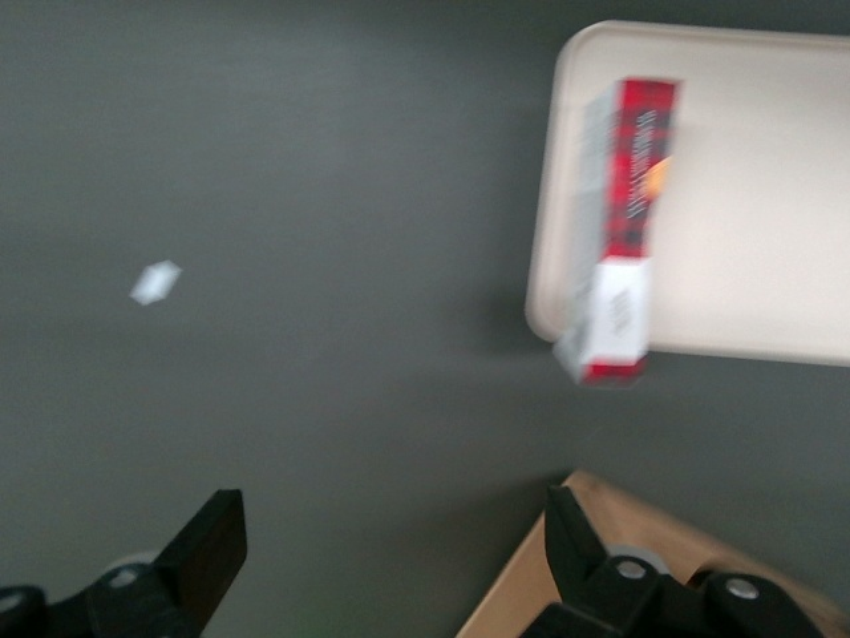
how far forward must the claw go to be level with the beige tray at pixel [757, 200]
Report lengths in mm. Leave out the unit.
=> 309
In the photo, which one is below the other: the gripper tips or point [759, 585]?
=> point [759, 585]
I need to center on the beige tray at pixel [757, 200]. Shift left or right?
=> right
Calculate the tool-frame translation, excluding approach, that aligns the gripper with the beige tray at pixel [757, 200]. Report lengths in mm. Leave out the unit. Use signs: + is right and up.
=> (304, 114)
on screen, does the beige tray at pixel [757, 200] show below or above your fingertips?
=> above
